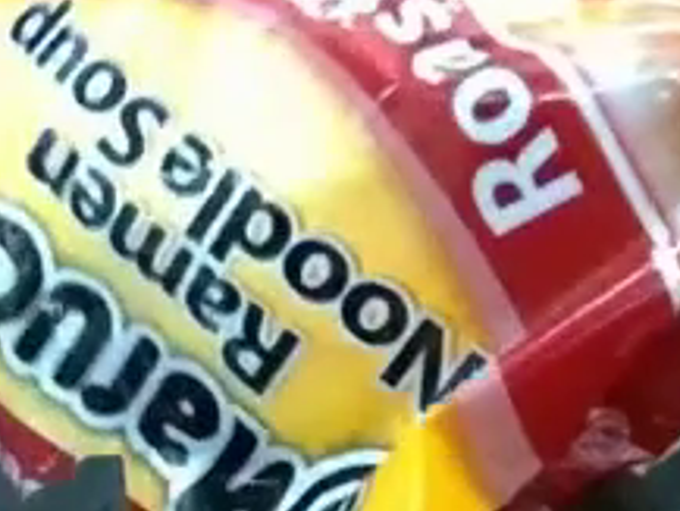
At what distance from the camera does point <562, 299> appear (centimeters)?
8.3
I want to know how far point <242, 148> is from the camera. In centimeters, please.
9.5
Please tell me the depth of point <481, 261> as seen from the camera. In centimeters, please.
8.6
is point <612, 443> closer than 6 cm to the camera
no
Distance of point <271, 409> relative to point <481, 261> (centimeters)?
2.2
